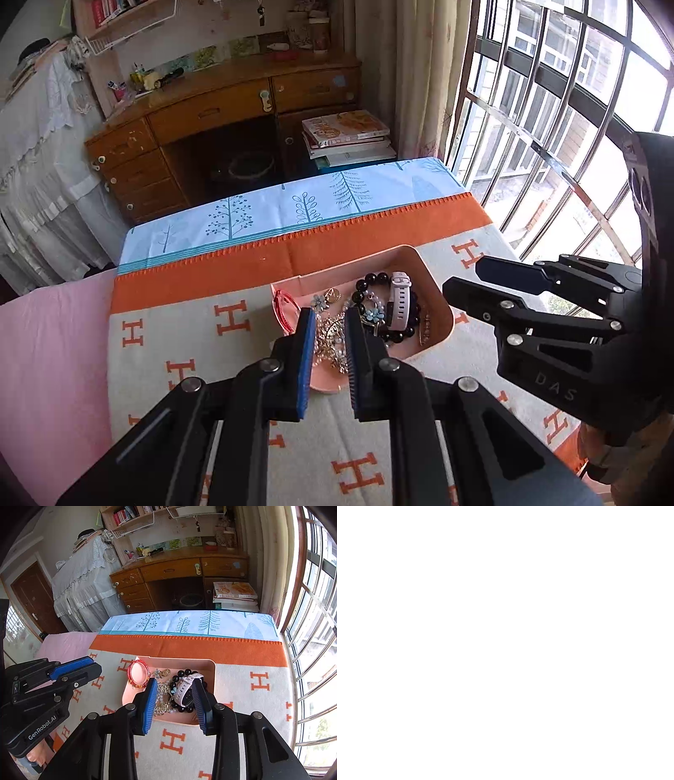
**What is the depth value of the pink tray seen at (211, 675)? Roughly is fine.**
247 millimetres

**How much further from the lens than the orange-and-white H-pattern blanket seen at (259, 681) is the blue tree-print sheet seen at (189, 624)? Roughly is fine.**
154 millimetres

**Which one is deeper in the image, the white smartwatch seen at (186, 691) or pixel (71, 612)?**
Pixel (71, 612)

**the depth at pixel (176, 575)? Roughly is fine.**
890 millimetres

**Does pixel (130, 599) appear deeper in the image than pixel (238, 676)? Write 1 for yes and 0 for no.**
1

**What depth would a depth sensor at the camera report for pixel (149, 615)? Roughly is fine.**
471 millimetres

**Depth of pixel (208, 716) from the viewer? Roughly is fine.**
72 millimetres

